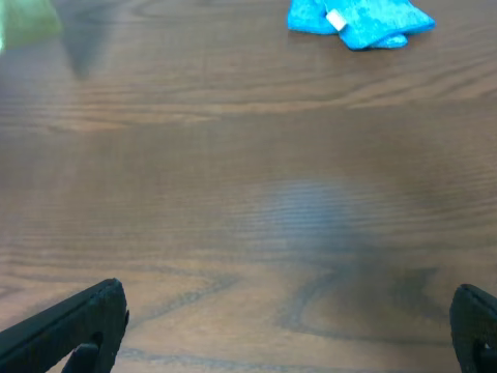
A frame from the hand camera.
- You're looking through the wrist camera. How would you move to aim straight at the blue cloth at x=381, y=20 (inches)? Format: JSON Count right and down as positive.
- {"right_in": 4.3, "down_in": -3.3}
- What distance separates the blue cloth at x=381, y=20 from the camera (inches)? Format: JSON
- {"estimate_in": 15.3}
